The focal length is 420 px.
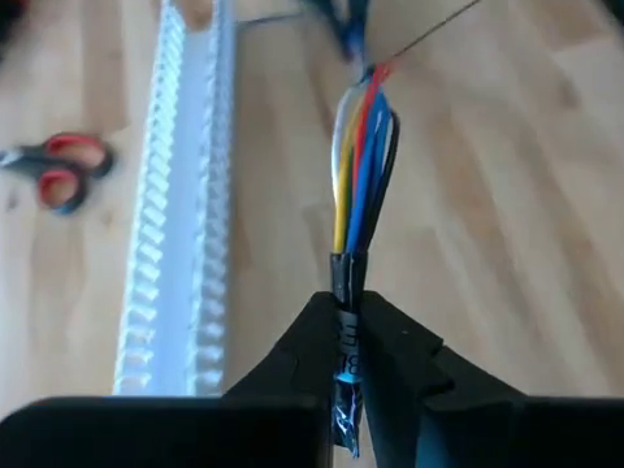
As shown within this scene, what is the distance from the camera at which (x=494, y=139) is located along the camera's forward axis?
1.026 feet

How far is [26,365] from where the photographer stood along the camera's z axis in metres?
0.302

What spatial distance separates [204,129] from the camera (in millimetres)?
355

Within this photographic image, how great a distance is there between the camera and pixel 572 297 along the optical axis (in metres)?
0.264

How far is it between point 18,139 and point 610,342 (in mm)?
499

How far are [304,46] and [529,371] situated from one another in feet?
1.017

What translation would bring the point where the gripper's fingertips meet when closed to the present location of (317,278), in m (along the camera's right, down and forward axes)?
(-0.004, 0.011, 0.185)

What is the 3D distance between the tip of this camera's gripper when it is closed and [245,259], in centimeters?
20.6

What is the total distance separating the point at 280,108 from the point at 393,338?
307 mm

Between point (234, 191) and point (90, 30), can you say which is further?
point (90, 30)

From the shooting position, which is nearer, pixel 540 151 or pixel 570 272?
pixel 570 272

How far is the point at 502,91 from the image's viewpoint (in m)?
0.327

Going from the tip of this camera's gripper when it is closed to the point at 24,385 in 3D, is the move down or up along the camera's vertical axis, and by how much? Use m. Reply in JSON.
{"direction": "down", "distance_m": 0.090}

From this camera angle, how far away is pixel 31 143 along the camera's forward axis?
0.385m

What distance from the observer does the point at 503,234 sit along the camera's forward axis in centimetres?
28.6

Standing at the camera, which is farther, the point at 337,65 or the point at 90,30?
the point at 90,30

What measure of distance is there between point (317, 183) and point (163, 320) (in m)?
0.151

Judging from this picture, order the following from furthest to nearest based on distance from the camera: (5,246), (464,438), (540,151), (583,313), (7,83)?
(7,83), (5,246), (540,151), (583,313), (464,438)

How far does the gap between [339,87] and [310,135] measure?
0.169 feet

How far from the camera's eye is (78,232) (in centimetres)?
33.9

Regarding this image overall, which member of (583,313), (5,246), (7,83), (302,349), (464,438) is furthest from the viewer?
(7,83)

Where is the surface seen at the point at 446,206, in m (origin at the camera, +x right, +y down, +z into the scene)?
(0.095, -0.020, 0.300)

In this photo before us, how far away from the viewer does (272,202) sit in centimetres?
32.2

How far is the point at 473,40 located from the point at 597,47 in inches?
3.58

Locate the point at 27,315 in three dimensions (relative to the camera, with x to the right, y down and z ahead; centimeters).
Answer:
(-22.0, 6.3, 31.8)

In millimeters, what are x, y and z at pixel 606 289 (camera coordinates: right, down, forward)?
(183, 34, 263)

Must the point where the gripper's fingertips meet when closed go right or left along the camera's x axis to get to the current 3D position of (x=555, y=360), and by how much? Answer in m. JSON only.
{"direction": "right", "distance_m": 0.138}
